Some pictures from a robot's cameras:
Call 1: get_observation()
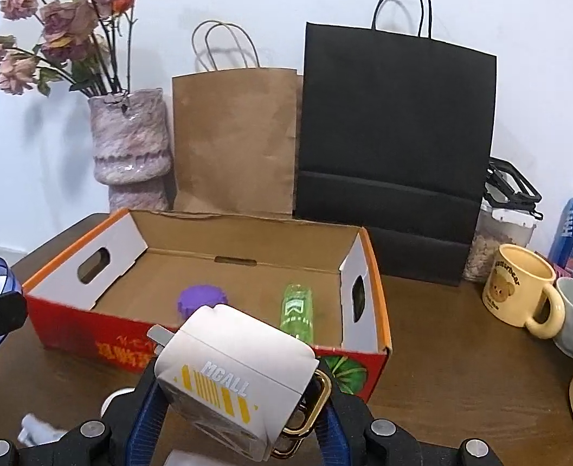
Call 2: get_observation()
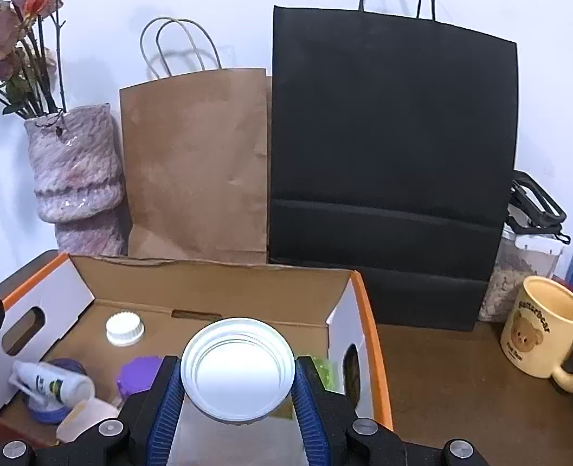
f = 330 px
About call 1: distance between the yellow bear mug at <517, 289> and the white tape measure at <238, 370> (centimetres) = 40.0
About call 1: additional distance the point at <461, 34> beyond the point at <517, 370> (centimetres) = 12.1
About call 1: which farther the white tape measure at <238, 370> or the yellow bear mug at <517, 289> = yellow bear mug
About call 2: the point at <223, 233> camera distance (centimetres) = 38.6
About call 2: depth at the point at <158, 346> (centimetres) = 29.4
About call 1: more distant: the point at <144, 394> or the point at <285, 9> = point at <285, 9>
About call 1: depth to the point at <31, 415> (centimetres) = 16.9
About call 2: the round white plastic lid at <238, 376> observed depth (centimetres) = 10.5
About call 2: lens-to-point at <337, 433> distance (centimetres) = 7.1
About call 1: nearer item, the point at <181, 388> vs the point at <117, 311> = point at <181, 388>
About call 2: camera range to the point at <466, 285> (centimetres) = 32.6
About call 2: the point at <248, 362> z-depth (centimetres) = 11.1
